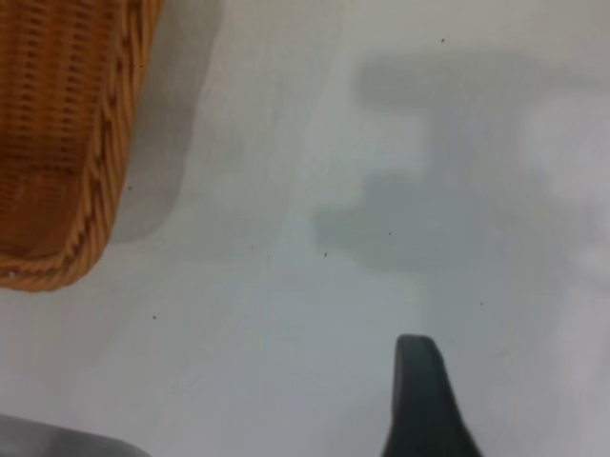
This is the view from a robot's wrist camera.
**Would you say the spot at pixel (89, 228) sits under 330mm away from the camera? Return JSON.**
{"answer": true}

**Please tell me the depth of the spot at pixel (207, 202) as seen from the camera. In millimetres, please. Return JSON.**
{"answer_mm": 328}

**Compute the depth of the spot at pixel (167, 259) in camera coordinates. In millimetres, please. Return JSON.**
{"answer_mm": 337}

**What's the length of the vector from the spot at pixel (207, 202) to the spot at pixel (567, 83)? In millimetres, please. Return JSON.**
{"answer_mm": 202}

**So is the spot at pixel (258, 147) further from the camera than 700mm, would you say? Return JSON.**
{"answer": false}

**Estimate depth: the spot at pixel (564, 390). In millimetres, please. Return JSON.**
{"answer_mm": 340}

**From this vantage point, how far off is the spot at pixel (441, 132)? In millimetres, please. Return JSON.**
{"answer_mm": 313}

